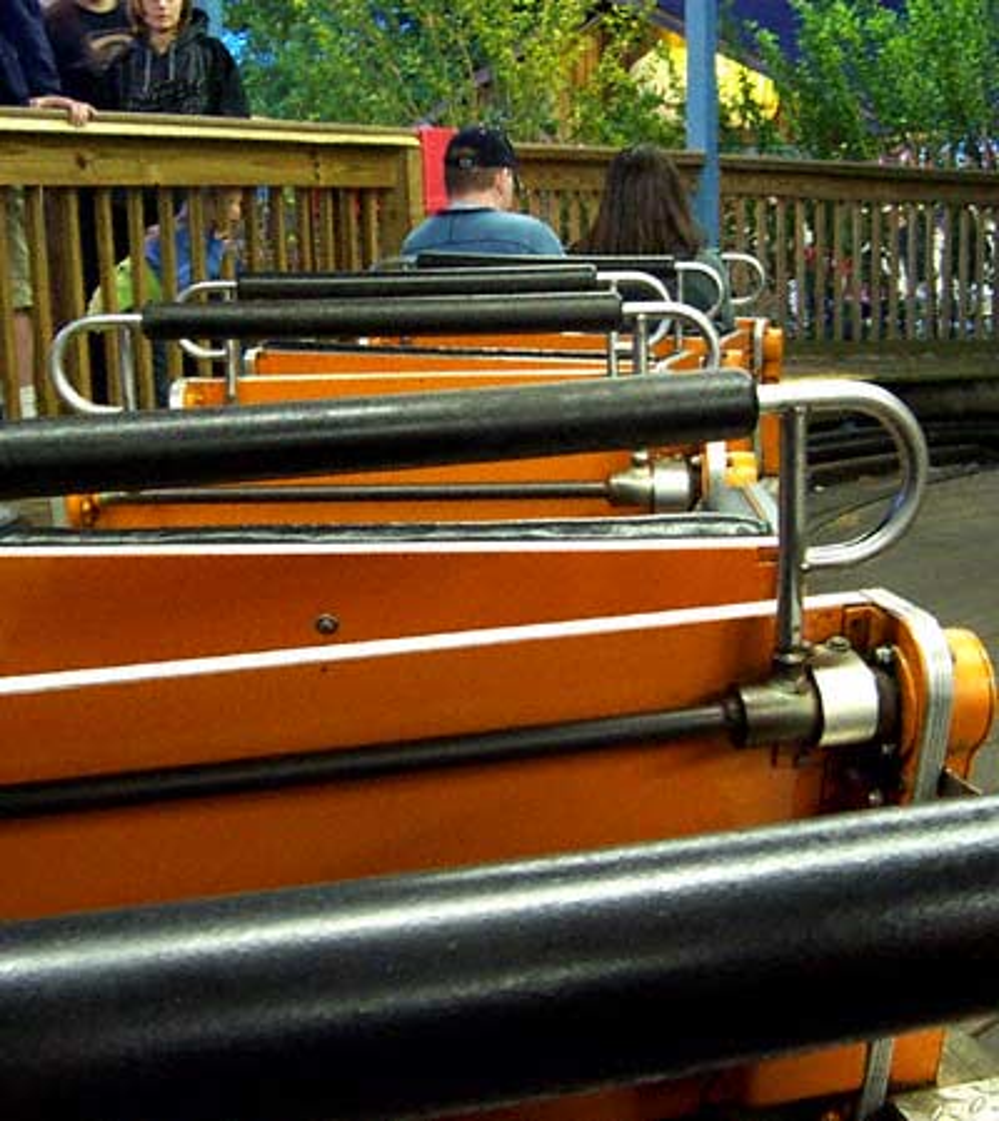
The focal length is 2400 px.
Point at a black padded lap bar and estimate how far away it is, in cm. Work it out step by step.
Location: (388, 318)
Opposite edges: (143, 323), (618, 308)
Size in the image = sqrt((618 - 143)^2 + (323 - 308)^2) = 475 px
Physical size: about 85.3 cm
Depth = focal length * physical size / size in the image = 2400 * 85.3 / 475 = 431.0 cm
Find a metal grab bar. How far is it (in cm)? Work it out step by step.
Location: (333, 313)
Opposite edges: (53, 348), (703, 313)
Size in the image = sqrt((703 - 53)^2 + (348 - 313)^2) = 651 px
Physical size: about 118.4 cm
Depth = focal length * physical size / size in the image = 2400 * 118.4 / 651 = 436.5 cm
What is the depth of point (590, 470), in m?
4.72
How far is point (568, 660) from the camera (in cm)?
346.8
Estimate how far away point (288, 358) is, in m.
5.42
